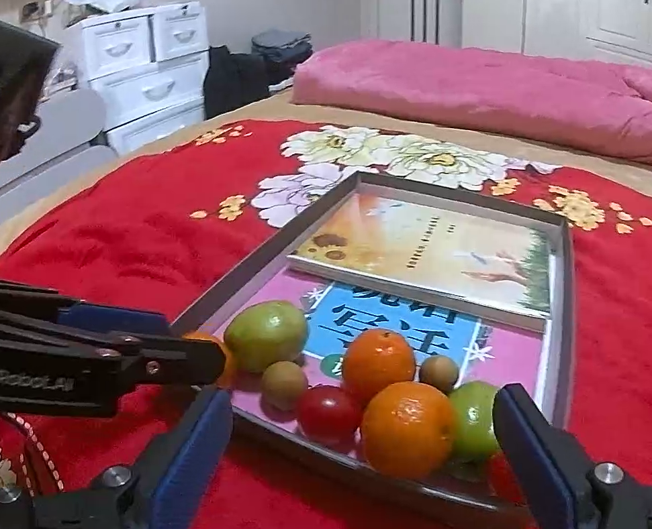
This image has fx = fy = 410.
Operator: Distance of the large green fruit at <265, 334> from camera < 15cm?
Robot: No.
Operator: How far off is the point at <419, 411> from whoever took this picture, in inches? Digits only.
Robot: 6
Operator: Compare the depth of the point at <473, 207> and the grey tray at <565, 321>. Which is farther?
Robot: point at <473, 207>
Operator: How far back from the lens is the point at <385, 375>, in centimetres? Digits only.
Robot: 20
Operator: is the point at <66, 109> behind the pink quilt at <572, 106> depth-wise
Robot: Yes.
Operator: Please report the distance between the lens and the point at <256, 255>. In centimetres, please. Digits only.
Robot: 31
